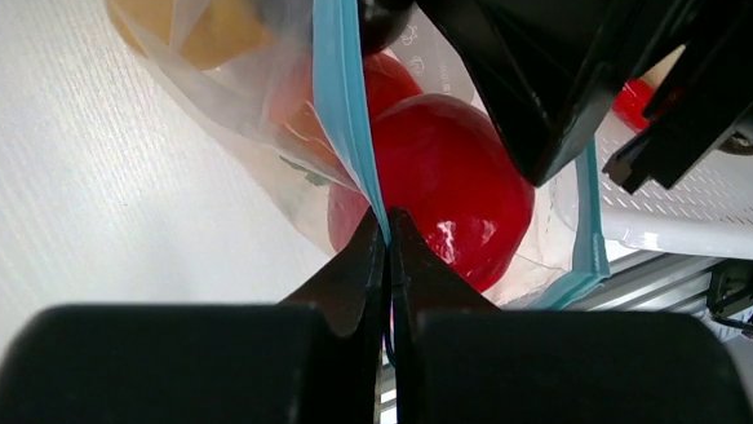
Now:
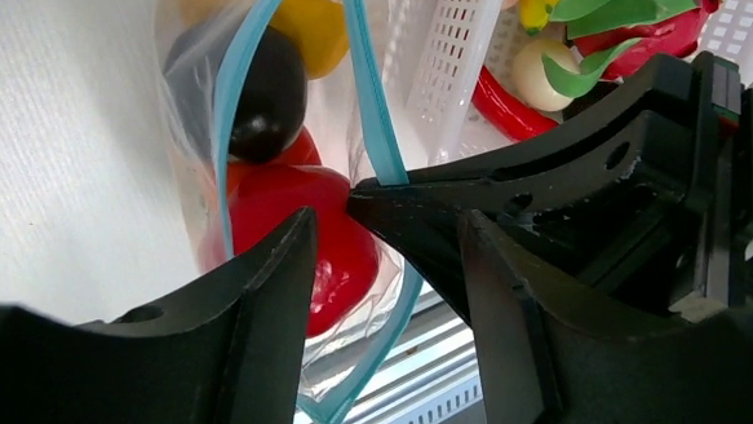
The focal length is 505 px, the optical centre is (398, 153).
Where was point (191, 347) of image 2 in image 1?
on the gripper
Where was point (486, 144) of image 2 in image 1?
[607, 134]
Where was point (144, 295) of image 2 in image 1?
[233, 284]
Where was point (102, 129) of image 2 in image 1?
[196, 108]
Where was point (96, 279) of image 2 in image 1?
[187, 265]
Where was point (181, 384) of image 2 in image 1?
on the gripper
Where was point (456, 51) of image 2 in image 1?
hidden
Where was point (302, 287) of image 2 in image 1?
on the gripper
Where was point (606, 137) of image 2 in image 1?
moved
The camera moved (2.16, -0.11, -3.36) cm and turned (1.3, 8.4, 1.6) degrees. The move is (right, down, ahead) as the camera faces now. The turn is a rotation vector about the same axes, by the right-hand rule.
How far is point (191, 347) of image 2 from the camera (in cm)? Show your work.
Match in image 1: it moves with the camera, so can't triangulate
Depth by eye ≈ 5.6 cm
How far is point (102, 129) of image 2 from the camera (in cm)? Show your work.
Match in image 1: (196, 108)
Lens distortion: small
Corrected for the turn = (196, 108) rotated by (-1.3, -8.4, -1.6) degrees = (103, 124)
Disparity in y = 124 - 129 = -5 px, too small to triangulate
Depth by eye ≈ 27.5 cm
